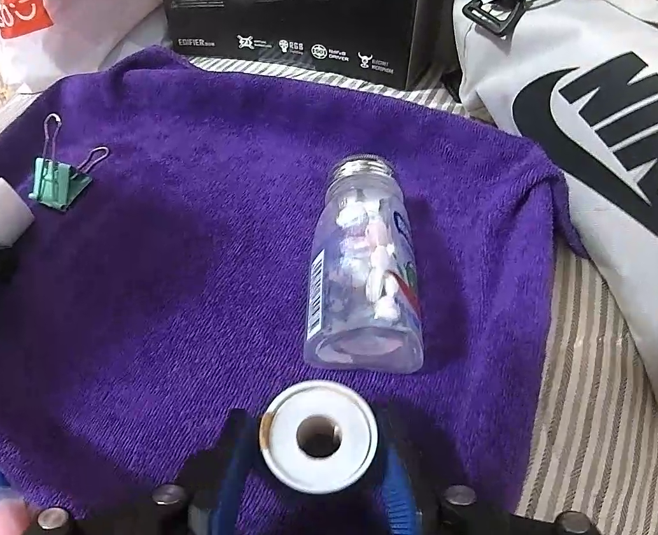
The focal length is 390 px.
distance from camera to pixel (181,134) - 21.3 cm
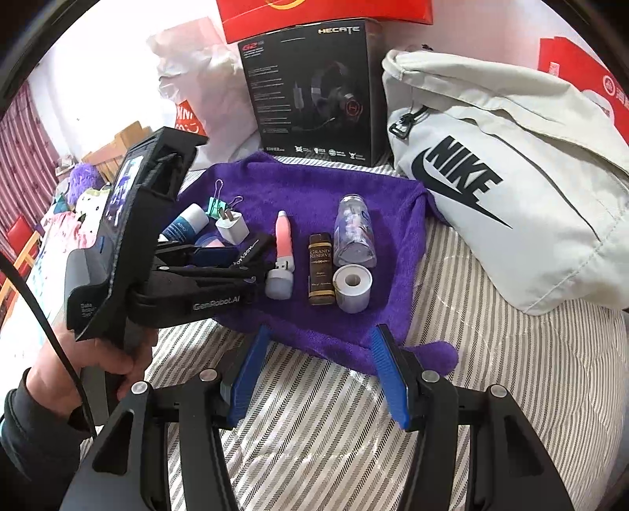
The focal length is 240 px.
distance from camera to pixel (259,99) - 32.4 cm
